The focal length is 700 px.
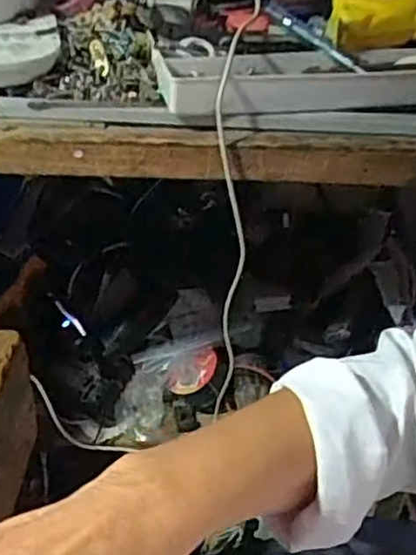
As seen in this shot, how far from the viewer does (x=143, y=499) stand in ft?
1.034

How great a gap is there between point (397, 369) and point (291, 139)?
0.206 meters

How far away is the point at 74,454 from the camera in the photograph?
0.755m

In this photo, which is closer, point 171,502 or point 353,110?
point 171,502

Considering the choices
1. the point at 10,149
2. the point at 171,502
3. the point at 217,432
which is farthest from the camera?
the point at 10,149

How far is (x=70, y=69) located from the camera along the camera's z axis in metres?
0.564

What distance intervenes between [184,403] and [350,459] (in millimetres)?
471

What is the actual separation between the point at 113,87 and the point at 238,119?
0.336ft

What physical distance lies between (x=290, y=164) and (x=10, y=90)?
8.70 inches

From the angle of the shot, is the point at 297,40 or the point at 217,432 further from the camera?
the point at 297,40

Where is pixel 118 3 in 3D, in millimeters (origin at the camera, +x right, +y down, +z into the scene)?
(-77, -231, 617)

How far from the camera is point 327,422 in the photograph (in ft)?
1.238

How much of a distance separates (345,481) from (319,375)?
0.211ft

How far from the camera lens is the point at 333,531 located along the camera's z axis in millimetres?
385

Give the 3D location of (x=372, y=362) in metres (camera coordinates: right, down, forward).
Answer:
(0.098, 0.052, 0.421)

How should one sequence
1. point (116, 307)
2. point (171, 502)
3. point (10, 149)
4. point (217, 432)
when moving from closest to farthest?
1. point (171, 502)
2. point (217, 432)
3. point (10, 149)
4. point (116, 307)

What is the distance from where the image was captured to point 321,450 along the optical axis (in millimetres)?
370

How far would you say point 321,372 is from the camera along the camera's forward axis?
0.406m

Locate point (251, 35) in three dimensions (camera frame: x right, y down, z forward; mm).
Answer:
(34, -189, 577)

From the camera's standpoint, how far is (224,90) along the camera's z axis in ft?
1.712

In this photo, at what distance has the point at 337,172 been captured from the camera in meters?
0.541

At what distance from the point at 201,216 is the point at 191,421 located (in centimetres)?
25.4

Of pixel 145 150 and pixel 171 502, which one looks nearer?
pixel 171 502
